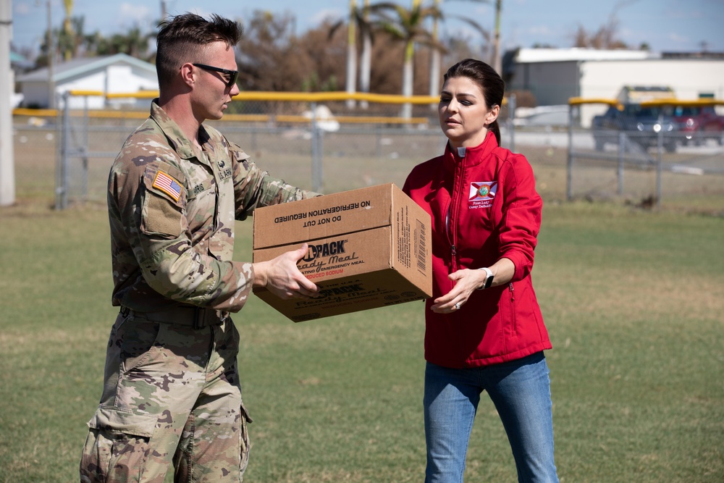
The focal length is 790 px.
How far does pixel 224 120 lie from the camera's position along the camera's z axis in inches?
984

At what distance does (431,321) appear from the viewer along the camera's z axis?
346 cm

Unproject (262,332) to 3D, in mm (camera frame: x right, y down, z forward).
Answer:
(-1003, 919, 7926)

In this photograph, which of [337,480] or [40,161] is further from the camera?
[40,161]

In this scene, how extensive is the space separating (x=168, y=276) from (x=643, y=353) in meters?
5.60

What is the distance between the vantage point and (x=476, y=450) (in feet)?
16.9

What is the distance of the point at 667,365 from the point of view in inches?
270

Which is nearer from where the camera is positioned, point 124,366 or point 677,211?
point 124,366

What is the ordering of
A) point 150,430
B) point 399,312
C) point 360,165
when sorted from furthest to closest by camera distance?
point 360,165
point 399,312
point 150,430

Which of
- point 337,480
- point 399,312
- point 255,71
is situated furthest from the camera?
point 255,71

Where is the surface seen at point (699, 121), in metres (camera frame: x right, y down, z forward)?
(13.97, -4.97, 32.53)

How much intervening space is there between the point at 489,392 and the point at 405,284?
2.32 ft

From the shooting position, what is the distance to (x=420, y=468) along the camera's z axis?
4.84 meters

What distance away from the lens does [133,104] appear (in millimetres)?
40344

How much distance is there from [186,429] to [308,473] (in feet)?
5.58

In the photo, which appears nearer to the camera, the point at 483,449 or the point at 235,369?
the point at 235,369

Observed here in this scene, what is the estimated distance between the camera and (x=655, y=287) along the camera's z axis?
1000cm

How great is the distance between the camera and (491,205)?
3.29 m

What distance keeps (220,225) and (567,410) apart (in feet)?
11.9

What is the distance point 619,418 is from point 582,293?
4.15 meters

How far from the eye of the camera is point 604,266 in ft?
37.6

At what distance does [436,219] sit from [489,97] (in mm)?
588

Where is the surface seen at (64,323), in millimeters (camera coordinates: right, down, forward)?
(-3025, 831, 7984)
